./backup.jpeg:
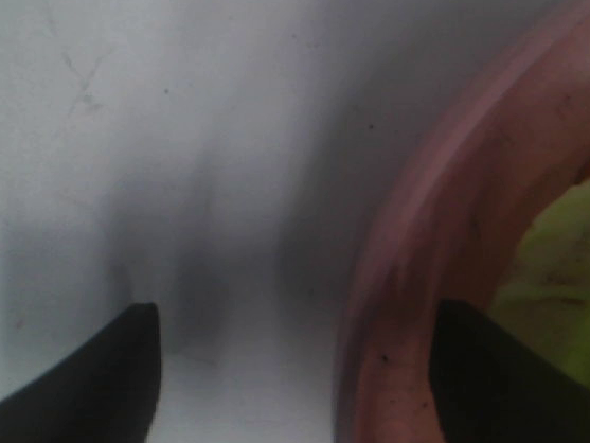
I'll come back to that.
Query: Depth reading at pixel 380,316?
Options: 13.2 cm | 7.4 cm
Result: 13.2 cm
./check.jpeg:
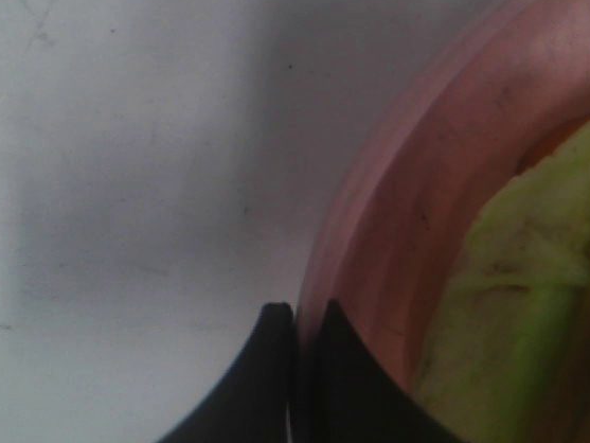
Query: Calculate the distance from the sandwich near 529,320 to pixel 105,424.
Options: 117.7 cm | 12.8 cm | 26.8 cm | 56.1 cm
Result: 12.8 cm
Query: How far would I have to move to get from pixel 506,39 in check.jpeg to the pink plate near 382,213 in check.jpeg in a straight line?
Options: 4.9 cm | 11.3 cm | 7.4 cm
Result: 4.9 cm
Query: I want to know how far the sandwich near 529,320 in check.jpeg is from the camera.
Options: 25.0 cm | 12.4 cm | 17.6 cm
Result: 12.4 cm
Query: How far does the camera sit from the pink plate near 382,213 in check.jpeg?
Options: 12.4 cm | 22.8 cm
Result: 12.4 cm
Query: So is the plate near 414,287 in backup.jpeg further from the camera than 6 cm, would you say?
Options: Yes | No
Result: Yes
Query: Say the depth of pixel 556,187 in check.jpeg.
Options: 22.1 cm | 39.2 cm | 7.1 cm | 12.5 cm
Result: 12.5 cm
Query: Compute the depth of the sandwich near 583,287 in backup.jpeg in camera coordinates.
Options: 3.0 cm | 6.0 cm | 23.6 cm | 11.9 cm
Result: 11.9 cm
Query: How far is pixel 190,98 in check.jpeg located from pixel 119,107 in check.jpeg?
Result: 1.9 cm.
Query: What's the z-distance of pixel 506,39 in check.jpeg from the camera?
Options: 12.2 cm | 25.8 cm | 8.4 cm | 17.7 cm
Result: 12.2 cm
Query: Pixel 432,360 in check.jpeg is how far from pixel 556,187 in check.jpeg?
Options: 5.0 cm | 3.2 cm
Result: 5.0 cm
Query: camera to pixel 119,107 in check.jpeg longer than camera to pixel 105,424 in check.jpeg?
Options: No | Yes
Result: No
